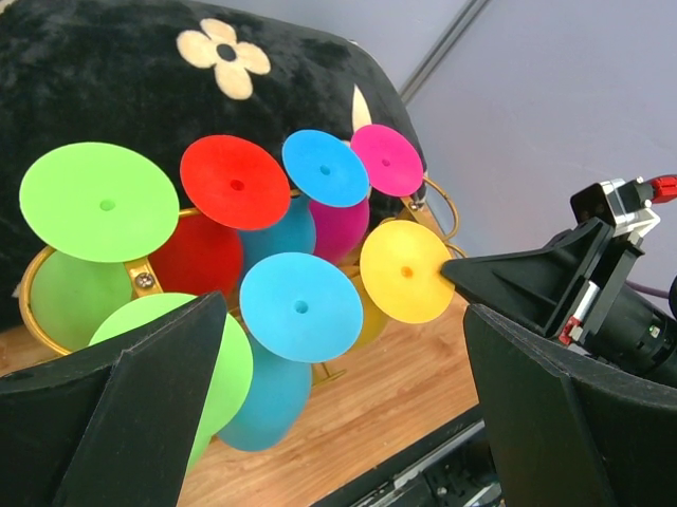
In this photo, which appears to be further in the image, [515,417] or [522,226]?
[522,226]

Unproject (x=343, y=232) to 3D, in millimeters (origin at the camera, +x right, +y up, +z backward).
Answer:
(-2, 25, -428)

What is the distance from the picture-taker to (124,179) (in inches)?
9.18

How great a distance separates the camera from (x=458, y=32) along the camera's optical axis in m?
0.886

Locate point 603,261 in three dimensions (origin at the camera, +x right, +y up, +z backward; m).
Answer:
(0.183, -0.003, -0.290)

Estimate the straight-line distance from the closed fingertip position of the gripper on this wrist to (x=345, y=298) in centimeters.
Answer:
10.9

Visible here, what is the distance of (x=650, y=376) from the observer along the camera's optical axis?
0.930ft

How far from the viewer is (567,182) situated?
77.8cm

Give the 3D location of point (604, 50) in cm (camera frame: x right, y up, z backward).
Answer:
(44.2, 35.3, -69.5)

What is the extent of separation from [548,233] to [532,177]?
0.117 m

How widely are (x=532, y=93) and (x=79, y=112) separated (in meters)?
0.766

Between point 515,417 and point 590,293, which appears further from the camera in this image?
point 590,293

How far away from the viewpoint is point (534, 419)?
0.093 meters

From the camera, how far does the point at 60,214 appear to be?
207 mm

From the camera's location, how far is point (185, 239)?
318 mm

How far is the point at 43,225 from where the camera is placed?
200 millimetres

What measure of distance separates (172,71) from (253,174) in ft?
0.770

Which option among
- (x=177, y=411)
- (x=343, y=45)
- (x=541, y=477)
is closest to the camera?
(x=541, y=477)

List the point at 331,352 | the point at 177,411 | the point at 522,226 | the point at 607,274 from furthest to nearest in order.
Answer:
1. the point at 522,226
2. the point at 607,274
3. the point at 331,352
4. the point at 177,411

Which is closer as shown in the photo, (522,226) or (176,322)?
(176,322)

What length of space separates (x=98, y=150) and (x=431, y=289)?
223 millimetres

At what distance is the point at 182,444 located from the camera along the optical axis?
4.53 inches

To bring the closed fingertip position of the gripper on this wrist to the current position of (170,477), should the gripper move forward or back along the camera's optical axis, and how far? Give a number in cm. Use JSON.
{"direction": "back", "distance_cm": 4.1}

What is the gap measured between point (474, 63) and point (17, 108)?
0.821 meters

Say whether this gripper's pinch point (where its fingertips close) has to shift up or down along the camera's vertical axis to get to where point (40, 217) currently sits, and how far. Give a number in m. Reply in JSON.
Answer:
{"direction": "up", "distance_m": 0.038}

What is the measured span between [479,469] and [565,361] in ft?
2.034

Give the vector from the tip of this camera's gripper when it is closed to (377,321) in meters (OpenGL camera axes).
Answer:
(0.024, -0.027, -0.145)
